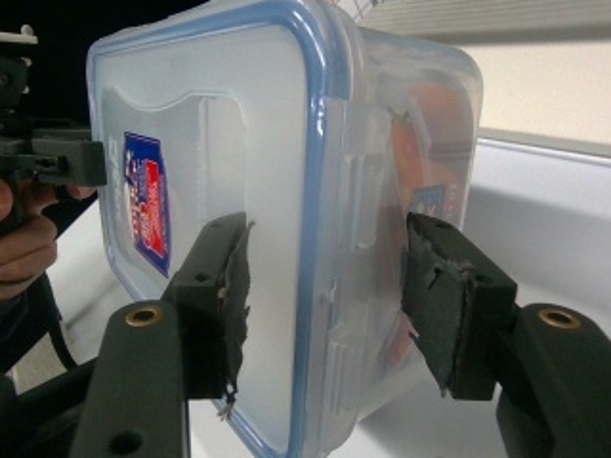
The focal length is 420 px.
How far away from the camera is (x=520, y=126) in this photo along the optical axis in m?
0.254

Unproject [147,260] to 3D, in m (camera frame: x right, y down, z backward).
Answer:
(-0.079, 0.016, -0.204)

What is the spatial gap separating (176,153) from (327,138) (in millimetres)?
97

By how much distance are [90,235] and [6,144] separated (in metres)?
0.296

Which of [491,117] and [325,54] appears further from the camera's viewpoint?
[491,117]

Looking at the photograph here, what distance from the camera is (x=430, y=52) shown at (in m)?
0.113

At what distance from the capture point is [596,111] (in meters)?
0.233

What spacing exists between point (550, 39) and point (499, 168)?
10.6 cm

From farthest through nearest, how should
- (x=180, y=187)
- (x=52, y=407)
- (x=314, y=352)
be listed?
1. (x=180, y=187)
2. (x=314, y=352)
3. (x=52, y=407)

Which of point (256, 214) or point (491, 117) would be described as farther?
point (491, 117)

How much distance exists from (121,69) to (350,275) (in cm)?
16.1

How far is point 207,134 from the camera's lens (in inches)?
4.88

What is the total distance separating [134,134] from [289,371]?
0.144 metres

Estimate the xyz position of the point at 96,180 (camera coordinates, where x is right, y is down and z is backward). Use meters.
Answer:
(-0.110, -0.026, -0.213)

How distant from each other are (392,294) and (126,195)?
0.521 ft

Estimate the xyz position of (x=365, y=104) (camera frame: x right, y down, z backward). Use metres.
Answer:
(0.012, -0.024, -0.081)

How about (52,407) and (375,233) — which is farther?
(375,233)

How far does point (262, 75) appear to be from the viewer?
0.289 ft

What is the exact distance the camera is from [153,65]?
0.160 m

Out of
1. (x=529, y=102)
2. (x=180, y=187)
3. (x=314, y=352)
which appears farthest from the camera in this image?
(x=529, y=102)

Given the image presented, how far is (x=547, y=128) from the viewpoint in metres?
0.243

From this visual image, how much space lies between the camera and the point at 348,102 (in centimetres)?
7.9

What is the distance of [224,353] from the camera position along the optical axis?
0.073 m
